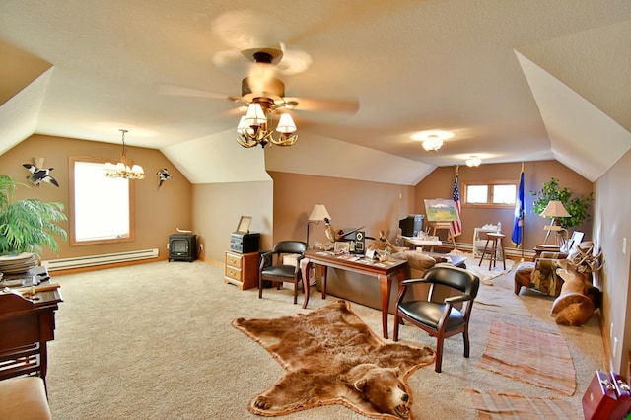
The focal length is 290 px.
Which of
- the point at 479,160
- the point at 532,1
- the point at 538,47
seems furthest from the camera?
the point at 479,160

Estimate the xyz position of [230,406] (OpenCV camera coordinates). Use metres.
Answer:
(-0.60, 1.39, 2.05)

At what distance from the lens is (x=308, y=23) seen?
162 cm

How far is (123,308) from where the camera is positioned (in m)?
3.83

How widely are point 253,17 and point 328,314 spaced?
10.4ft

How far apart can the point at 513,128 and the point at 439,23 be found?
3041 millimetres

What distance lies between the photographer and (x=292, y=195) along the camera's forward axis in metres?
5.31

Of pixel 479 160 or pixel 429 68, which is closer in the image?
pixel 429 68

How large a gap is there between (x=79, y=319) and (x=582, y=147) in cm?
647

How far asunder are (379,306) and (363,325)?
2.00 feet

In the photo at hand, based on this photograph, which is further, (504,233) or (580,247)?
(504,233)

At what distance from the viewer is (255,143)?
2.52 meters

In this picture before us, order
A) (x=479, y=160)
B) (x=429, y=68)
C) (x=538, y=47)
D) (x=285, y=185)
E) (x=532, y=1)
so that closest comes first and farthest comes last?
(x=532, y=1) → (x=538, y=47) → (x=429, y=68) → (x=285, y=185) → (x=479, y=160)

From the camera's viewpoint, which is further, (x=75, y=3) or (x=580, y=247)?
(x=580, y=247)

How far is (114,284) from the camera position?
4.81 metres

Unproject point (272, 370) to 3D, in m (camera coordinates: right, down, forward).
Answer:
(-0.37, 1.38, 2.48)

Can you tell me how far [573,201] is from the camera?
6.07 meters

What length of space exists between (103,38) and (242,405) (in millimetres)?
2635

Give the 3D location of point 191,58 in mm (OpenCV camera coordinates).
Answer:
(-893, -1093, 2084)

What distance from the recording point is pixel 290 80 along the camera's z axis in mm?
2461

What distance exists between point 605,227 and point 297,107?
13.4 ft

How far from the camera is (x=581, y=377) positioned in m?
2.46

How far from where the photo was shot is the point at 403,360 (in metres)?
2.62
